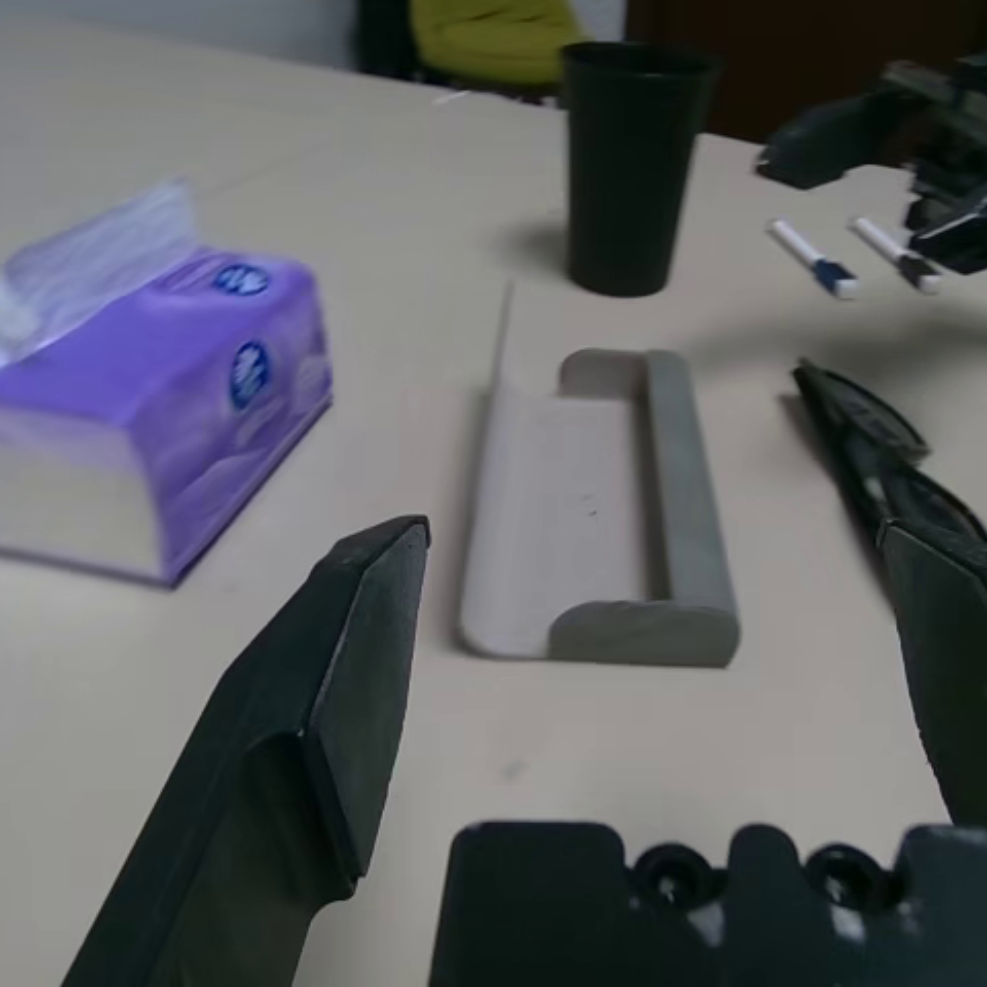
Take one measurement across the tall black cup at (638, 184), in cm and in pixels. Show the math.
Actual size ≈ 13.3 cm
Edges: (638, 46), (638, 295)
Size in pixels = 295 - 46 = 249 px
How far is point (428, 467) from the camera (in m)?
0.32
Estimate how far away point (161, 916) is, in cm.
6.2
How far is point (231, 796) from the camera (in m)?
0.07
